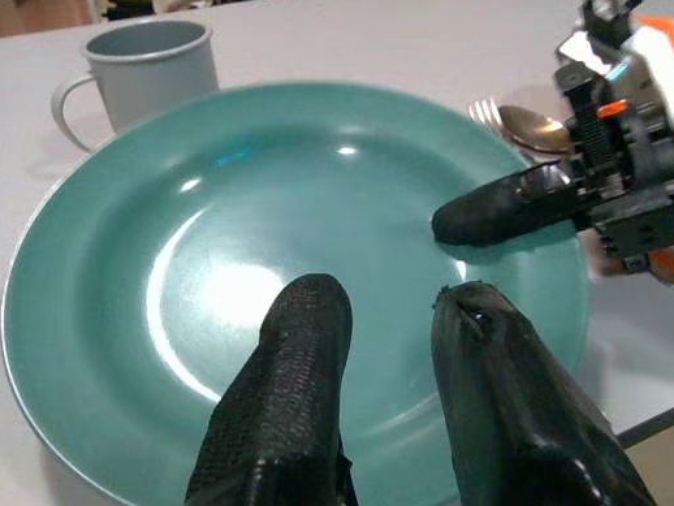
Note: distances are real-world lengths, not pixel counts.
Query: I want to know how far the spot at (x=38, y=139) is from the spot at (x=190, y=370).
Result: About 11.0 inches
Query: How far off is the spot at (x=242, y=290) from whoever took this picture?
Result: About 8.7 inches
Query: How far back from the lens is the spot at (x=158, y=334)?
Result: About 8.1 inches
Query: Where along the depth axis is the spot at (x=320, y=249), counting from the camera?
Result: About 9.3 inches
